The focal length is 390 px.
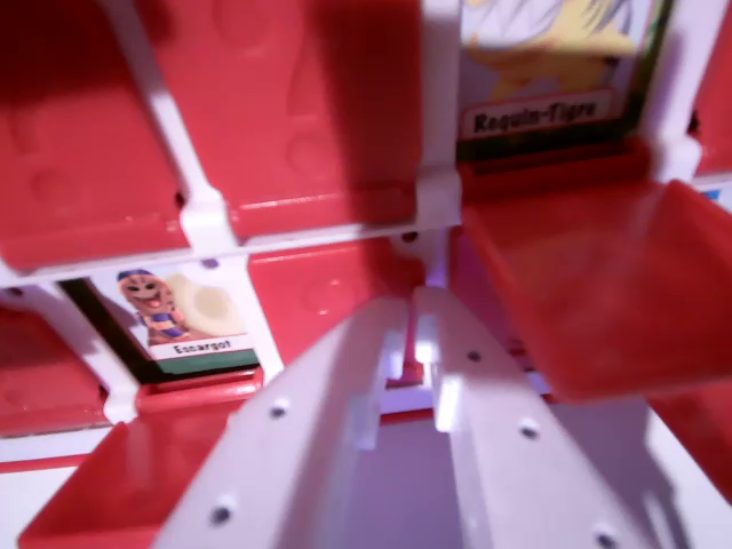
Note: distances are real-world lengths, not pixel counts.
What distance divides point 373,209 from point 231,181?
0.037 metres

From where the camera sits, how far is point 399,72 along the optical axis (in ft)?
0.285

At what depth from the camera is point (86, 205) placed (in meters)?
0.100

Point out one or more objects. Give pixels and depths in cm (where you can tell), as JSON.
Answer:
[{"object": "closed covers", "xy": [286, 103], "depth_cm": 8.9}, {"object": "Escargot card", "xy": [182, 316]}, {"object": "Requin-Tigre card", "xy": [536, 79]}]

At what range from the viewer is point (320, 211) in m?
0.105

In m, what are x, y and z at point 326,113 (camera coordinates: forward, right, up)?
(0.091, -0.009, 0.034)

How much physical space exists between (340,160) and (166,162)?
42mm

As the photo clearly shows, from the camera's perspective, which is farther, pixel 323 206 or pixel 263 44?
pixel 323 206

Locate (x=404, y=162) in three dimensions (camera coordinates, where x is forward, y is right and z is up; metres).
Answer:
(0.099, 0.009, 0.024)

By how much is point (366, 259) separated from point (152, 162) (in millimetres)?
61

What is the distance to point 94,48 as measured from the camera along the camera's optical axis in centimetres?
8.1

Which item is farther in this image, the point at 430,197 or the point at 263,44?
the point at 430,197

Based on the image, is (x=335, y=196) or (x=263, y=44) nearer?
(x=263, y=44)

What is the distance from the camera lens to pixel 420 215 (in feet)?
0.352

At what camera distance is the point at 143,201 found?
0.332ft

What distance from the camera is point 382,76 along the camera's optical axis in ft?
0.285

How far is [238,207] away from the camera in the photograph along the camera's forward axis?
0.104 m
